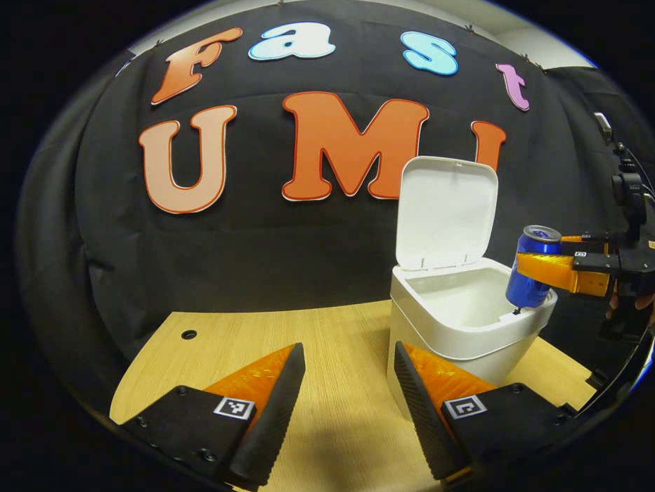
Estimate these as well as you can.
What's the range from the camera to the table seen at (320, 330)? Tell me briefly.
I'd say 58.4 centimetres.
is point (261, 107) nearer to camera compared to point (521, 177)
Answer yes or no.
yes
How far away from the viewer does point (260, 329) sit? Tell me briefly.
Looks like 57.9 centimetres.
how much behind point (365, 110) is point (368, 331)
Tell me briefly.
That's about 10.8 centimetres.
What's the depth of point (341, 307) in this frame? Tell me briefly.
Its depth is about 69.4 centimetres.
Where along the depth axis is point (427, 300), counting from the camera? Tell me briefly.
Approximately 38.6 centimetres.
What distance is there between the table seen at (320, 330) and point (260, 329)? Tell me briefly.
Around 17.3 centimetres.
